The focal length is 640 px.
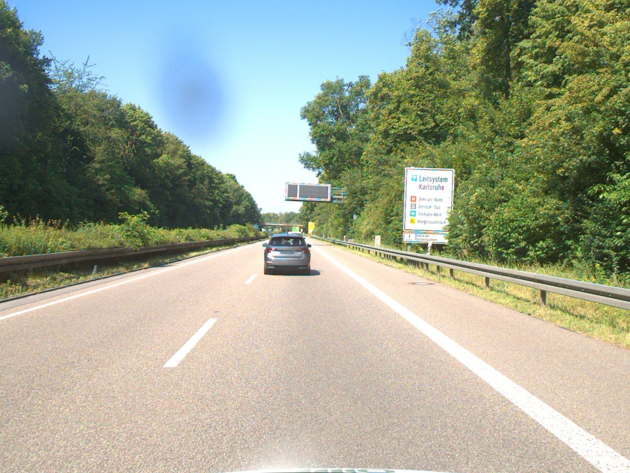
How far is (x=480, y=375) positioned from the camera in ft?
22.7

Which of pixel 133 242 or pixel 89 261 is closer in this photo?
pixel 89 261

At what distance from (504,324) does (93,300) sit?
846cm

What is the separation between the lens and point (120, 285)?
17240 mm

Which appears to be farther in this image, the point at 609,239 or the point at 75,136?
the point at 75,136

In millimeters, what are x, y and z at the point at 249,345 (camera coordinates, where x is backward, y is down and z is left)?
(-8624, 1403, 894)

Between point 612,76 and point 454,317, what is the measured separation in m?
7.85

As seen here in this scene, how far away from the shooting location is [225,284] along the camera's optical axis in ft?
60.6

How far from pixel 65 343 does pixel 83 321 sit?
205 cm

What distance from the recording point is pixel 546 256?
19.9 metres

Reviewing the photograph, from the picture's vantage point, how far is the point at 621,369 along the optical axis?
7.35 meters

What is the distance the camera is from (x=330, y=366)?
23.9ft

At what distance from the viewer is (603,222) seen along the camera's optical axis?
1653 cm

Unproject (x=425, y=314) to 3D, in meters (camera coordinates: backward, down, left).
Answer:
(-12.16, 1.41, -2.11)

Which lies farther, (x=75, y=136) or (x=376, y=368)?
(x=75, y=136)

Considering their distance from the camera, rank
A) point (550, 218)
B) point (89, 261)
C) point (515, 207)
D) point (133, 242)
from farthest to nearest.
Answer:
point (133, 242) > point (89, 261) > point (515, 207) > point (550, 218)

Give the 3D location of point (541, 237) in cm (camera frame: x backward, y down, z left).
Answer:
(-1982, 4, -706)

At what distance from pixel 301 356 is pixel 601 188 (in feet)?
40.5

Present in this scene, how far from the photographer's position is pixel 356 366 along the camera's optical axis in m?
7.30

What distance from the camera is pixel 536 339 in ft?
30.9

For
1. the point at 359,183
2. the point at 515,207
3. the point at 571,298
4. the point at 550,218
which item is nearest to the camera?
the point at 571,298

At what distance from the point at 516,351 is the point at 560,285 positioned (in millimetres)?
4646

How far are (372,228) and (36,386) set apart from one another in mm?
52784
